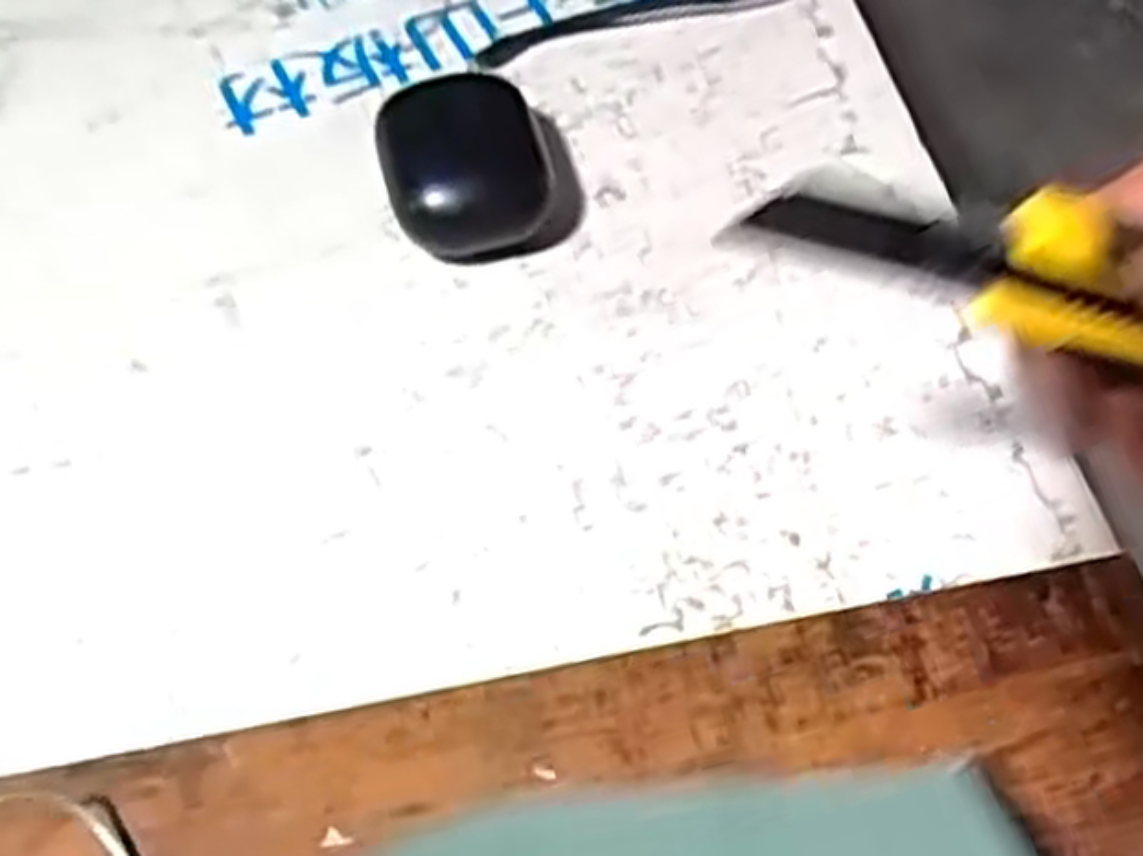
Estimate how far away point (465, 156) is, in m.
0.42
